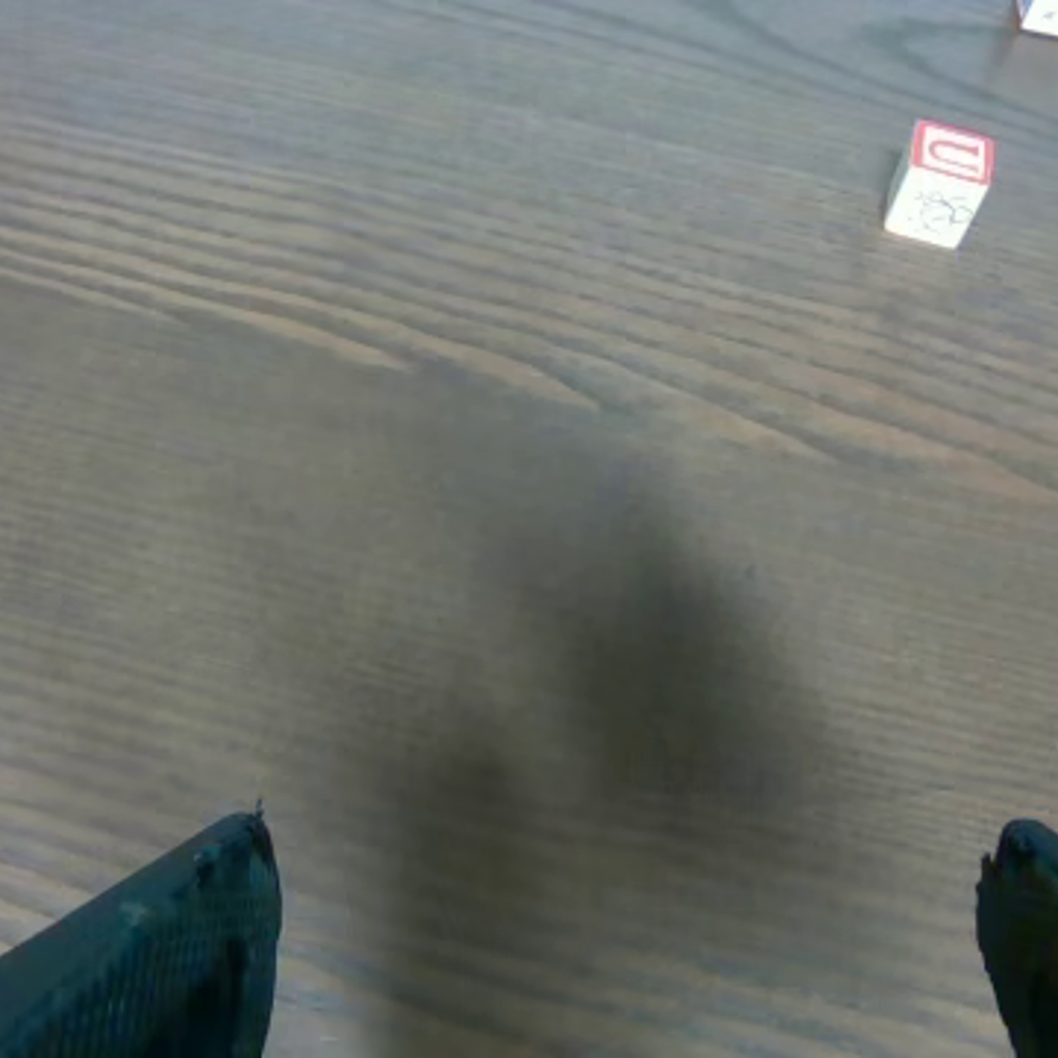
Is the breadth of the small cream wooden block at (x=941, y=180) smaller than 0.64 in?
No.

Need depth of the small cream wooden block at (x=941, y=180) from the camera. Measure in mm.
345 mm.

